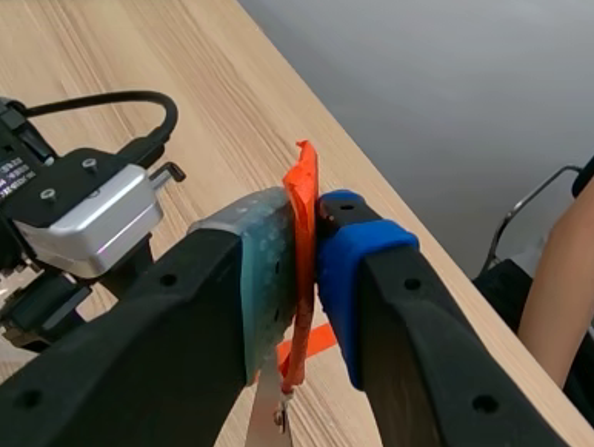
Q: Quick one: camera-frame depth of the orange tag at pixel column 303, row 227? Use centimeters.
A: Roughly 12.1 centimeters.
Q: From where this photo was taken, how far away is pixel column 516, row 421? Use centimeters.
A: Roughly 6.2 centimeters.
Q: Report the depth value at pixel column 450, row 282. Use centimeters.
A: About 56.7 centimeters from the camera.
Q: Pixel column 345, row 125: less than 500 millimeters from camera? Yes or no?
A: no
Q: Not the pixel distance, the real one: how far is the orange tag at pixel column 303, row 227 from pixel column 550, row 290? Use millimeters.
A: Around 637 millimeters, point to point.
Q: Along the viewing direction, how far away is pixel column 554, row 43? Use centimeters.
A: 84.9 centimeters from the camera.
